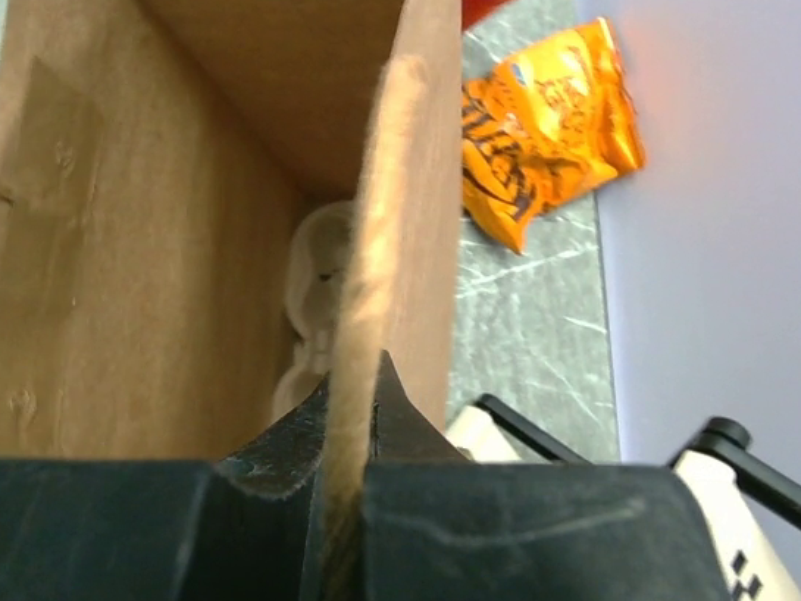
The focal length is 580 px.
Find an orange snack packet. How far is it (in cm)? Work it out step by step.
Pixel: (548, 119)
Endpoints: (504, 61), (585, 193)
Size in pixels = √((585 - 504)² + (193 - 61)²) = 155 px
Actual size ≈ 14.9 cm
Distance = focal length · actual size / size in pixels = 580 · 14.9 / 155 = 55.8 cm
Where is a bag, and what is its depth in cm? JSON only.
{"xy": [187, 100], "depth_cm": 25.8}
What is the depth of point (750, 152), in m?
0.50
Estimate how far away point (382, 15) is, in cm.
20.5
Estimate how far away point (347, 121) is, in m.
0.29
